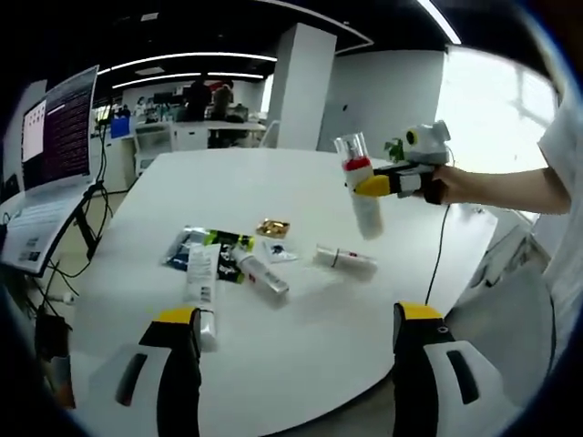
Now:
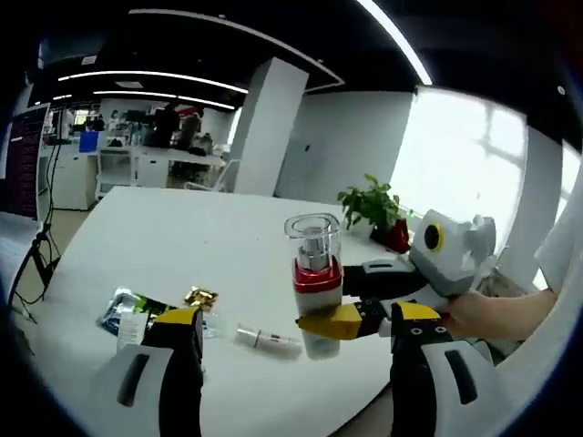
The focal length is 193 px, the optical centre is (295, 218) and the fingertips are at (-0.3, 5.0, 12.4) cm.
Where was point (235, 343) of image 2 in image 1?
[313, 265]
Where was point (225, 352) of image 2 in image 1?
[305, 273]
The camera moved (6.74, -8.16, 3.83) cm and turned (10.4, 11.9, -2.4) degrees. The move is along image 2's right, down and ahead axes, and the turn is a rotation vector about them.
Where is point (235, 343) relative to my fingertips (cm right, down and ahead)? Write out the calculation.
In image 1: (313, 265)
Lens distortion: too large to triangulate
Depth by eye ≈ 28.4 cm
Right of the camera ≈ -10.8 cm
Down from the camera ≈ 22.7 cm
From the fingertips = (right, down, depth) - fingertips = (-10.8, 22.7, 28.4) - (-0.3, 5.0, 12.4) = (-10.5, 17.7, 16.0) cm
If I closed now, would that point be between the fingertips? no
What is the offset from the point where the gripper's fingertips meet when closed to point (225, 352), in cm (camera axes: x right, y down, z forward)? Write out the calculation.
In image 1: (305, 273)
Lens distortion: too large to triangulate
Depth by eye ≈ 25.8 cm
Right of the camera ≈ -12.1 cm
Down from the camera ≈ 23.2 cm
From the fingertips = (right, down, depth) - fingertips = (-12.1, 23.2, 25.8) - (-0.3, 5.0, 12.4) = (-11.8, 18.2, 13.4) cm
If I closed now, would that point be between the fingertips? no
